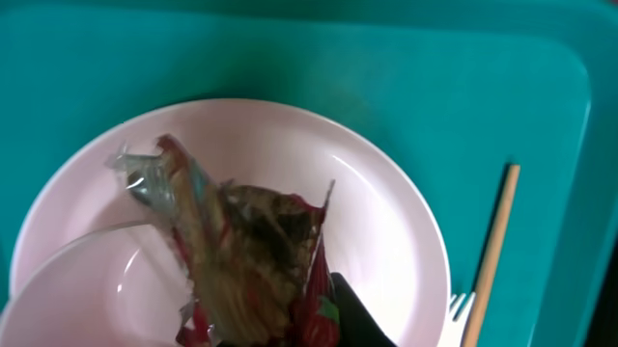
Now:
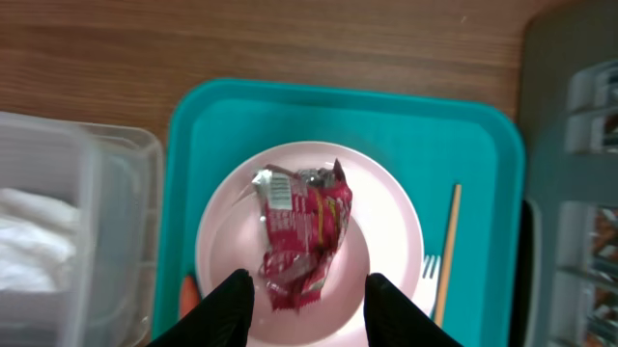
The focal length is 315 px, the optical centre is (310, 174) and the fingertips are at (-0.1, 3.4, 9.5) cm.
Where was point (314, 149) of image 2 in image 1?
[245, 114]
